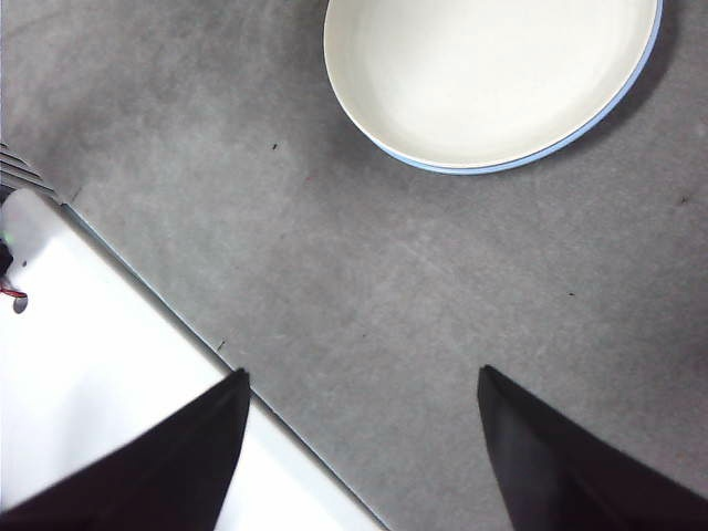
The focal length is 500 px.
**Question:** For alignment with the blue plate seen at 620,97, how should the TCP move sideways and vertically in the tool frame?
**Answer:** 14.0cm right, then 5.8cm up

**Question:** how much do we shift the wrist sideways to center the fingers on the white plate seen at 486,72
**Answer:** 8.1cm right

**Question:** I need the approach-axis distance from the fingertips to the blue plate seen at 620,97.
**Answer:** 18.4cm

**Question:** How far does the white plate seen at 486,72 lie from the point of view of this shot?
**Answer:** 32.9cm

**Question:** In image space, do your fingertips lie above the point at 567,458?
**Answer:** yes

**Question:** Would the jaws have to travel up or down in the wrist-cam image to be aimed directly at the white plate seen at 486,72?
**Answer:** up

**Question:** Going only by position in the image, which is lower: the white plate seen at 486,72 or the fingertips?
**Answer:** the fingertips

